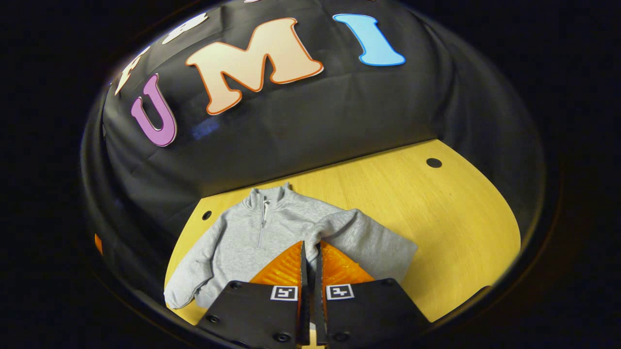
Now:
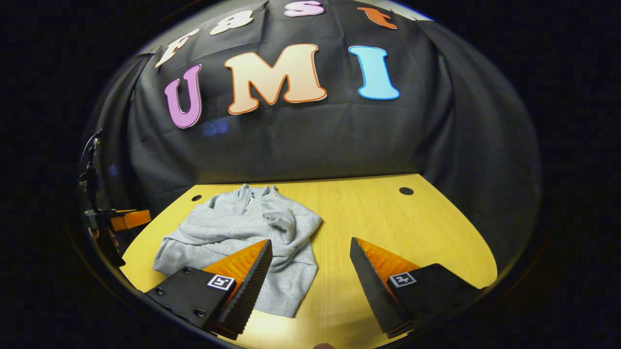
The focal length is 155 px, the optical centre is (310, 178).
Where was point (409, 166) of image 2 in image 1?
[429, 133]
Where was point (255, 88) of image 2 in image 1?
[232, 78]
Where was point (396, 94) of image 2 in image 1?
[401, 59]
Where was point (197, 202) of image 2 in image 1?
[209, 220]
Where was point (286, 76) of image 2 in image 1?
[267, 56]
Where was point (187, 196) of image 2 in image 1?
[197, 214]
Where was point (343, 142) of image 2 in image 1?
[355, 118]
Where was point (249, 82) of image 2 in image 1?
[222, 73]
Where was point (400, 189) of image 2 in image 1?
[427, 161]
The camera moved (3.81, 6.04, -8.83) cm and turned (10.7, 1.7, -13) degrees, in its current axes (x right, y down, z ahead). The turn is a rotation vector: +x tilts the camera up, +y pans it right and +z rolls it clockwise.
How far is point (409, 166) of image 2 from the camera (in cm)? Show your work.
Match in image 1: (429, 133)
Lens distortion: too large to triangulate
Depth ≈ 58.7 cm
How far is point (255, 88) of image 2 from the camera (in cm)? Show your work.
Match in image 1: (232, 78)
Lens distortion: too large to triangulate
Depth ≈ 46.6 cm
